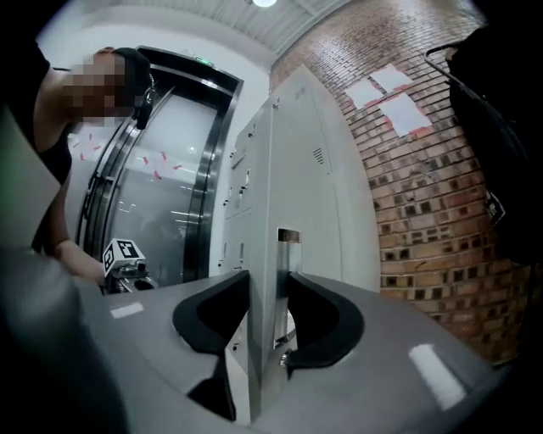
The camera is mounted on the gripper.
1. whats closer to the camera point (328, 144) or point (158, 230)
point (328, 144)
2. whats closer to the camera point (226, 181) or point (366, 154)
point (366, 154)
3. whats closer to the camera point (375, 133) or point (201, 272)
point (375, 133)
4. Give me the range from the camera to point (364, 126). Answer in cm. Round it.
59
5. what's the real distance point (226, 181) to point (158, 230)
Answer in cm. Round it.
69
